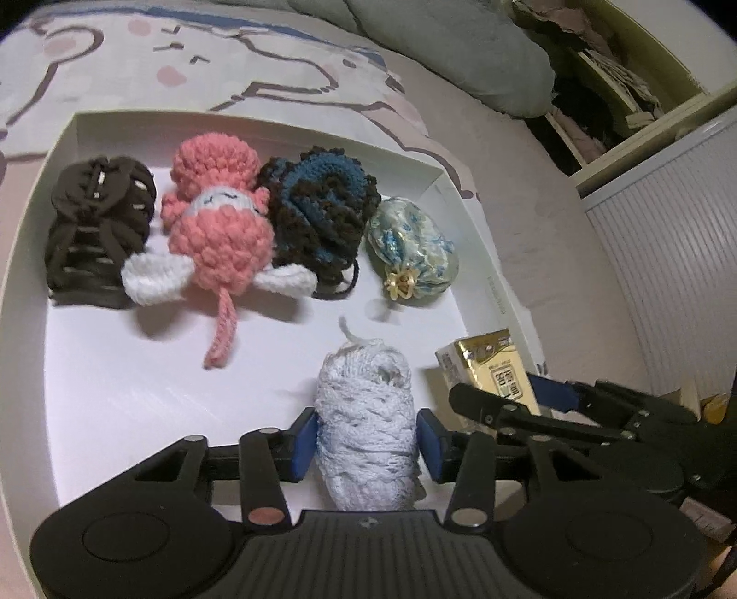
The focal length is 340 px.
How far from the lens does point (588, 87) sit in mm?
858

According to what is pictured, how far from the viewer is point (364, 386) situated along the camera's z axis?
0.136 metres

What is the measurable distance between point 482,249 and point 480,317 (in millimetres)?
59

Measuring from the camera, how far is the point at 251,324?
18.9cm

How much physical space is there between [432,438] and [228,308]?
113 millimetres

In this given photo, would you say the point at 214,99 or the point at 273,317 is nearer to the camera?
the point at 273,317

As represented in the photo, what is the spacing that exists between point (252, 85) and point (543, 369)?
1.361ft

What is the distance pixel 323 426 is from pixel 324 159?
16.2cm

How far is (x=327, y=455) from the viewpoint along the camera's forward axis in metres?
0.130

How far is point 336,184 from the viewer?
0.199 metres

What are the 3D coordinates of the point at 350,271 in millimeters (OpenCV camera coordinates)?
(-13, -47, 244)

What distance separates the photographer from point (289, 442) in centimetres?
10.8

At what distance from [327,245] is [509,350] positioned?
0.129 metres

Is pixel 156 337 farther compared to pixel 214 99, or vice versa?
pixel 214 99

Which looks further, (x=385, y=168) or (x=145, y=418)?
(x=385, y=168)

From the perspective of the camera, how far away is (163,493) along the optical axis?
0.061 metres

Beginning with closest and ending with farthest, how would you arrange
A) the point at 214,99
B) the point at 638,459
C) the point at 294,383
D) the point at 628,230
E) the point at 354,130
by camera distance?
1. the point at 638,459
2. the point at 294,383
3. the point at 214,99
4. the point at 354,130
5. the point at 628,230

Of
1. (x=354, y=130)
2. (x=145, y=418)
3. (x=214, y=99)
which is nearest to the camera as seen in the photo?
(x=145, y=418)

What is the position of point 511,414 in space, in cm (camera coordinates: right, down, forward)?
(6.7, 3.6, 14.9)

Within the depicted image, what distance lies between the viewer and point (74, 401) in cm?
12.1

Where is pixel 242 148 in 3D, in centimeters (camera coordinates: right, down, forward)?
(-7.5, -11.4, 17.5)

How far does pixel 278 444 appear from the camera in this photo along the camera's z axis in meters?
0.106

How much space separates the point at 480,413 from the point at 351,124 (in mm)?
321
